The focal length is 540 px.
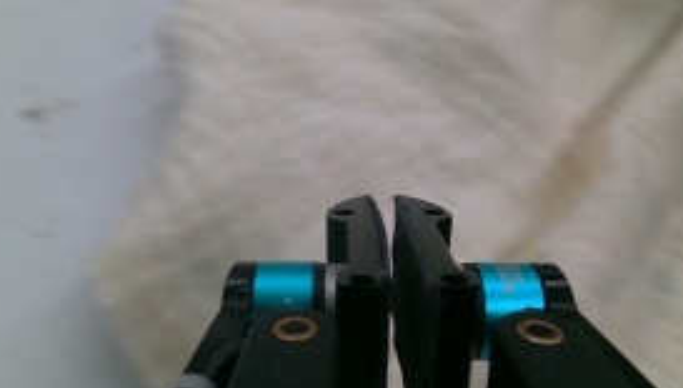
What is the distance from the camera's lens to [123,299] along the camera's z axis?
0.424 feet

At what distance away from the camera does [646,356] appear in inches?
5.72

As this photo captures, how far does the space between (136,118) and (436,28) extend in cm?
12.5

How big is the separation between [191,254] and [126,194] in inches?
1.05

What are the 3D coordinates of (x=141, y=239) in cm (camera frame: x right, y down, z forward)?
(-5.3, 1.2, 14.0)

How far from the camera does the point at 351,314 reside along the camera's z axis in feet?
0.257

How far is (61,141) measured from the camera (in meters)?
0.155

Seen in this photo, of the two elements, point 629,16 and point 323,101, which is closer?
point 323,101

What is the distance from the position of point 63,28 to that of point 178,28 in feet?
0.126

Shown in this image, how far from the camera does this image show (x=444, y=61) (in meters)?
0.211

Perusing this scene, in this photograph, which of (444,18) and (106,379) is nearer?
(106,379)

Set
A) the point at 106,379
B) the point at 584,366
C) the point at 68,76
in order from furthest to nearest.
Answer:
the point at 68,76 → the point at 106,379 → the point at 584,366

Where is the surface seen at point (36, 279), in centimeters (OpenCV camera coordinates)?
(-7.4, 2.1, 12.8)

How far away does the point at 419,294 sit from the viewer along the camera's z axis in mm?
83

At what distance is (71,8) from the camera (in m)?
0.192

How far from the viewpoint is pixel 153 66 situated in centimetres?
18.1

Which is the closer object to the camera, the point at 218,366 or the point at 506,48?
the point at 218,366

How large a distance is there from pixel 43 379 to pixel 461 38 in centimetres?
18.6

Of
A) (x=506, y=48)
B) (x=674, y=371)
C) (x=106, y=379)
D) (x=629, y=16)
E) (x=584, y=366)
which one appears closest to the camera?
(x=584, y=366)

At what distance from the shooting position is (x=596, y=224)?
170mm

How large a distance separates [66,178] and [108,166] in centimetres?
1.2

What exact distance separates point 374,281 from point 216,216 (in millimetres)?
80

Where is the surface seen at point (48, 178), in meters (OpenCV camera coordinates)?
(-0.081, -0.004, 0.147)
